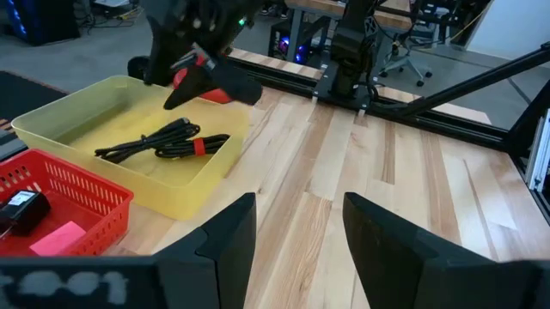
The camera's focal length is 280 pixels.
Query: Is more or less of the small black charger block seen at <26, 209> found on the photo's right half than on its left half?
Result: less
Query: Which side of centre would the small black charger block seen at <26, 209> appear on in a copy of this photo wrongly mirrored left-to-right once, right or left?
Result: right
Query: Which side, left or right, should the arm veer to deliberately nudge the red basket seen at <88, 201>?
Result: left
